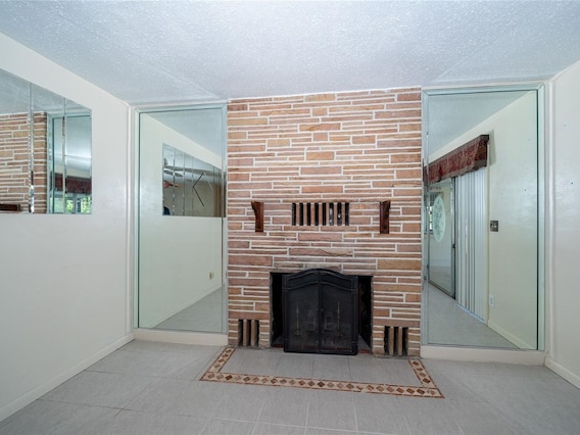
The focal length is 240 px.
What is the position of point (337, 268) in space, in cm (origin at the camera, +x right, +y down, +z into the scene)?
(49, 51, 240)

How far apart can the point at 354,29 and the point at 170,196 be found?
2714 millimetres

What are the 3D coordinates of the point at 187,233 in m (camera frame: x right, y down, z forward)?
(-1.37, 0.21, 3.36)

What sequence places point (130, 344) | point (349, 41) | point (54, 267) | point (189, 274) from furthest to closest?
point (189, 274) > point (130, 344) > point (54, 267) > point (349, 41)

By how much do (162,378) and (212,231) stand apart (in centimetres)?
155

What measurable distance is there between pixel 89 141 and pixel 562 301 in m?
4.39

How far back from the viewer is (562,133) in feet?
6.36

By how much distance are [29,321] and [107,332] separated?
2.40 feet

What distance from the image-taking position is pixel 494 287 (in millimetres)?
2510

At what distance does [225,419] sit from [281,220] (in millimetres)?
1613

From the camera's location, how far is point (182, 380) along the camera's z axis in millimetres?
2052

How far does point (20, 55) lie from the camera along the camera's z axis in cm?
183

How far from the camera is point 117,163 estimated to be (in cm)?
260

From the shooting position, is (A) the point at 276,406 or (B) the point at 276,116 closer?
(A) the point at 276,406

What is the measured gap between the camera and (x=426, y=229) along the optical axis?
2319mm

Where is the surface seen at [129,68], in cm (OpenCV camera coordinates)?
(-133, -124, 211)

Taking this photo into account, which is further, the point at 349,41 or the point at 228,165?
the point at 228,165

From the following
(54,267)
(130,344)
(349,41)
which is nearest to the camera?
(349,41)

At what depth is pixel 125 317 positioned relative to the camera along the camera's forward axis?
268cm

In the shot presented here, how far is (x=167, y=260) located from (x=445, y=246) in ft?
10.6

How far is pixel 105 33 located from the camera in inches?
67.3

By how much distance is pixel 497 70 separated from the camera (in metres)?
1.97

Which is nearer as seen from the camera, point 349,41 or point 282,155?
point 349,41
